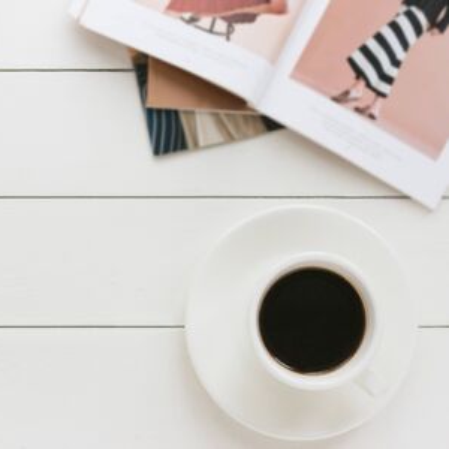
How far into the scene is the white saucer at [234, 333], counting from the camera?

Approx. 113.1 cm.

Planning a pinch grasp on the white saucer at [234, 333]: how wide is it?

Approx. 15.0 cm.

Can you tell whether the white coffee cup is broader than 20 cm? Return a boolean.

False

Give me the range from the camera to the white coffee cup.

Approx. 110.6 cm.

